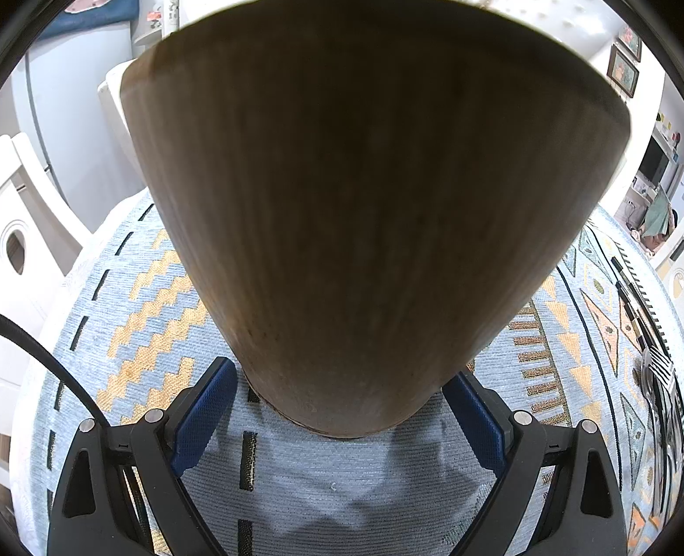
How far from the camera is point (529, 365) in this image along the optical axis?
122 millimetres

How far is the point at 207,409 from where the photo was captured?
0.079 meters

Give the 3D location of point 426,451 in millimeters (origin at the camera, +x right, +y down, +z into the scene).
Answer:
(37, 74, 94)

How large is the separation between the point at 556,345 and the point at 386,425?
0.130 metres

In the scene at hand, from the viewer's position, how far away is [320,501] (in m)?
0.079

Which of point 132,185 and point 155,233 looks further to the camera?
point 132,185

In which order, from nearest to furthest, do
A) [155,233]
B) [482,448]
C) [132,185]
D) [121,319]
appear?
1. [482,448]
2. [121,319]
3. [155,233]
4. [132,185]

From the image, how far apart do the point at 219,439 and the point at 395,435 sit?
0.075 meters

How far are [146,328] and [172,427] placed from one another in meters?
0.084

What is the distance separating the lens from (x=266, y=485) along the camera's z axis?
81 millimetres

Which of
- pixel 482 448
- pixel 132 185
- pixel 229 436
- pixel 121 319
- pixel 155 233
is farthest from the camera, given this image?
pixel 132 185

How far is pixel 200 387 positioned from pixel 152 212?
0.579 feet

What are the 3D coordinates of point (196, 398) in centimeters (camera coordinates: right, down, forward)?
(-5.0, 4.1, 7.7)

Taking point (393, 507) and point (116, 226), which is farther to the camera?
point (116, 226)

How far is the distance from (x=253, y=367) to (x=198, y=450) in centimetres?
3.9

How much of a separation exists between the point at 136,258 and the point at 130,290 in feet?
0.095

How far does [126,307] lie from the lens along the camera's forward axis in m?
0.125

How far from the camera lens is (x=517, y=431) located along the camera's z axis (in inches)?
2.42

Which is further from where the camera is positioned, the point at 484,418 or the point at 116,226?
the point at 116,226

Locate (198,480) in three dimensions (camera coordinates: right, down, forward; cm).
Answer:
(-5.9, 8.3, 7.6)

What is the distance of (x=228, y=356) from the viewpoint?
4.62 inches

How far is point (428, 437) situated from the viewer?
9.8 centimetres

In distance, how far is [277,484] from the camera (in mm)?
82
